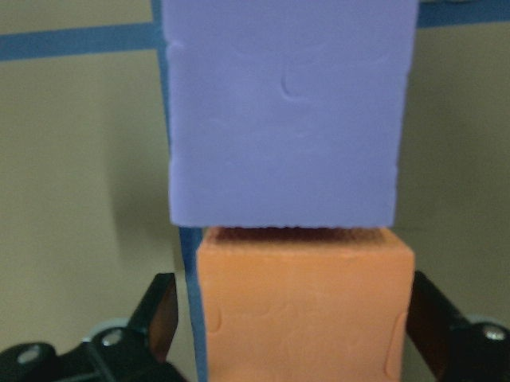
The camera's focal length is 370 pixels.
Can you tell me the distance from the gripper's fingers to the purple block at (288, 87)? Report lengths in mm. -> 95
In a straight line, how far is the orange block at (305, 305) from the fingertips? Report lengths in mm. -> 56
